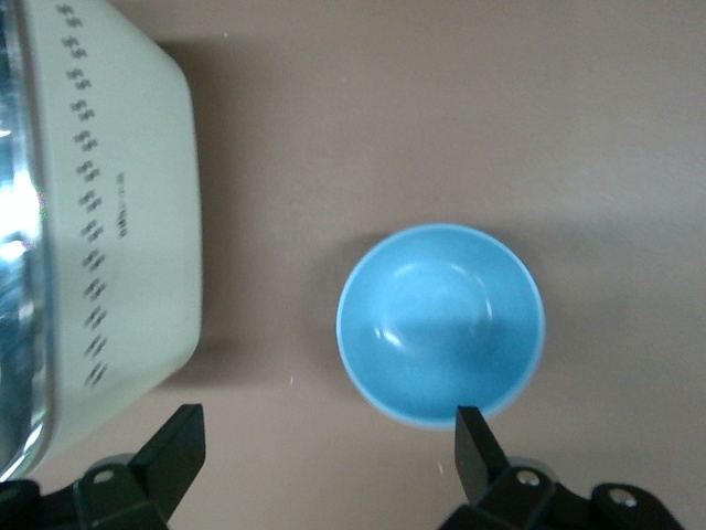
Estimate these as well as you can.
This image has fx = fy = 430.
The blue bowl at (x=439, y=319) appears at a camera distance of 0.315m.
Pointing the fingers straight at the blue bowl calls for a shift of 0.071m to the right and 0.012m up.
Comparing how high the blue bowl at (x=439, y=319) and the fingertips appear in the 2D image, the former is higher.
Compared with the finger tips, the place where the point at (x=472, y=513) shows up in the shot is lower.
